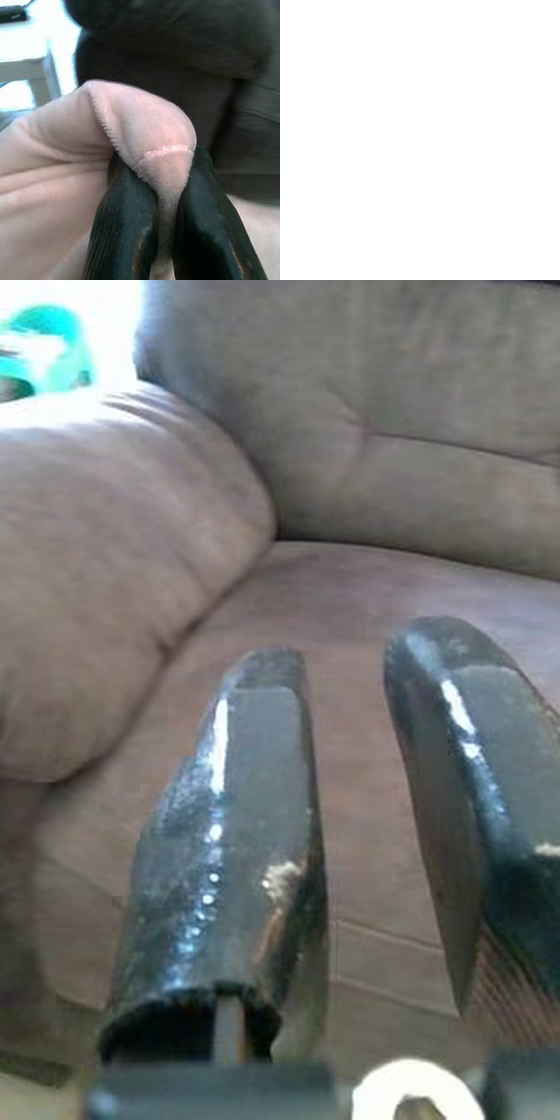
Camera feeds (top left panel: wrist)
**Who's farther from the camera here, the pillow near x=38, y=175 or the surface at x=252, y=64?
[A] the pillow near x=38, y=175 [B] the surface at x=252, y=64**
B

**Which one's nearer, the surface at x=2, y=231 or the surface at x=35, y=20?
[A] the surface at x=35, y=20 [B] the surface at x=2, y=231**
B

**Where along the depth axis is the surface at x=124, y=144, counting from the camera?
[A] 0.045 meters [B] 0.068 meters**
B

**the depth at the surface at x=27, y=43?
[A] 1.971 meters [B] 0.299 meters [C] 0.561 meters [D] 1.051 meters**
C

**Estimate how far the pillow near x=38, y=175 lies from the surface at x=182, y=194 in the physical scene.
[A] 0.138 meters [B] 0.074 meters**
B

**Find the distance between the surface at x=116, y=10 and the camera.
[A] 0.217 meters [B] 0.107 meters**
A

